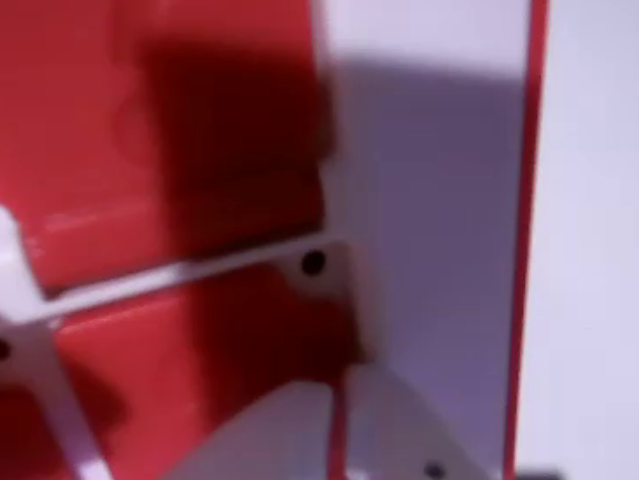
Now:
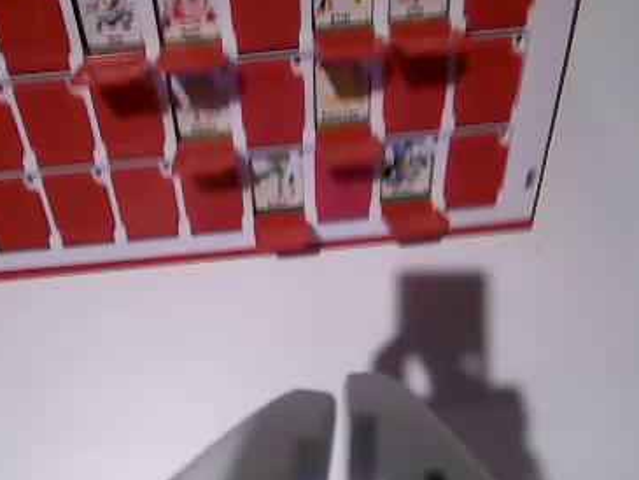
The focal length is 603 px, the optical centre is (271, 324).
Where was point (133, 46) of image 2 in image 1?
out of view
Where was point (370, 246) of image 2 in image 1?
out of view
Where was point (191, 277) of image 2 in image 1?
out of view
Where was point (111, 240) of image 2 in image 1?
out of view
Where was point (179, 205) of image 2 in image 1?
out of view
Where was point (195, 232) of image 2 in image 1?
out of view
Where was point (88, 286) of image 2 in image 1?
out of view
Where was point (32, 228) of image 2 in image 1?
out of view
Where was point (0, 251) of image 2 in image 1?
out of view
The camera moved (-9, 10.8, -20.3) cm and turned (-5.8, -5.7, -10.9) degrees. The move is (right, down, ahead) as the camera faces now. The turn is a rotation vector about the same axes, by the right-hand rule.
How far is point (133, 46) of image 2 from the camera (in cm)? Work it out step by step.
Match in image 1: out of view, so can't triangulate
Depth by eye: about 24.6 cm
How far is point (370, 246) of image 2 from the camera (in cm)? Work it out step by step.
Match in image 1: out of view, so can't triangulate
Depth by eye: about 31.5 cm
